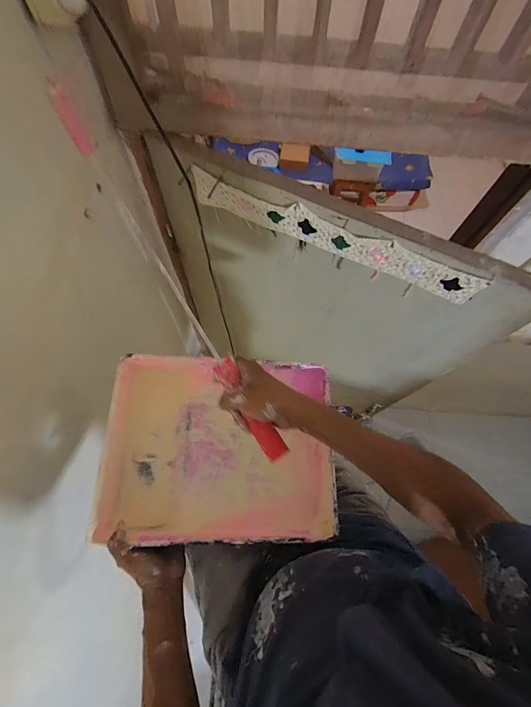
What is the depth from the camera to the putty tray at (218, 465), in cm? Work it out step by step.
Opposite edges: (102, 453), (332, 455)
True size parallel to the image plane: about 37.6 cm
Size in pixels = sqrt((332 - 102)^2 + (455 - 453)^2) = 230 px
Focal length: about 320 px
Distance from the camera = focal length * true size / size in pixels = 320 * 37.6 / 230 = 52.3 cm
